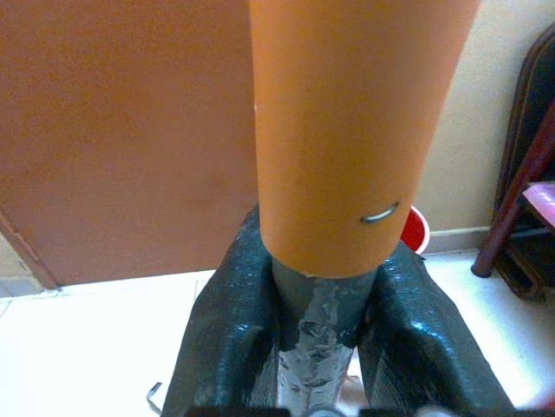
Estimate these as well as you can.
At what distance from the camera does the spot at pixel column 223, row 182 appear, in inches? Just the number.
34
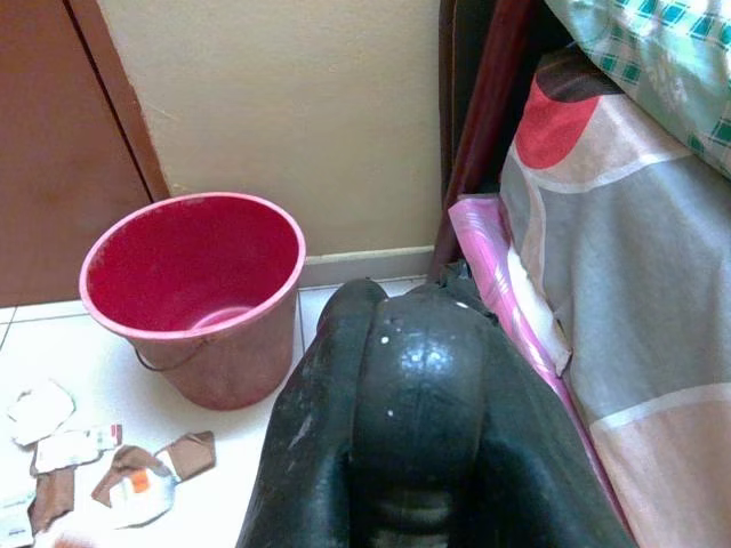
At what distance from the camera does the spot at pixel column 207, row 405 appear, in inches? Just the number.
30
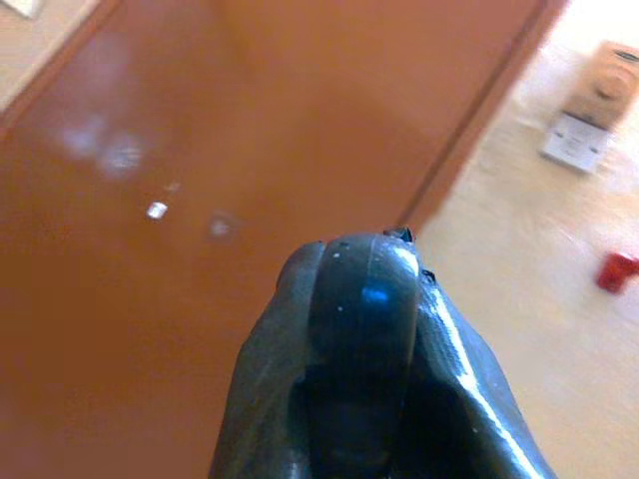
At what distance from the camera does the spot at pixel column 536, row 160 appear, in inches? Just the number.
24
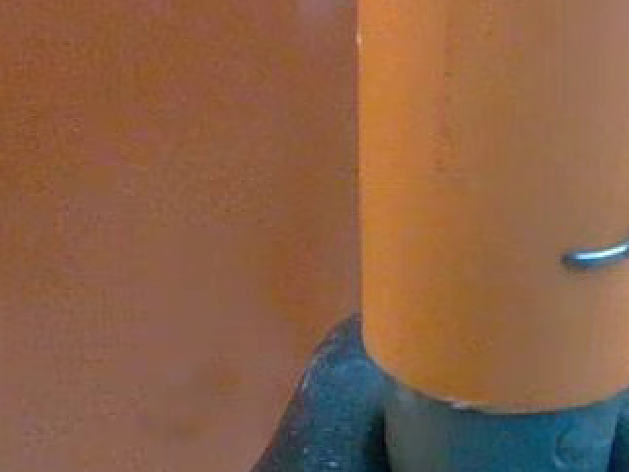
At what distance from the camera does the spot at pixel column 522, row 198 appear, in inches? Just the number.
2
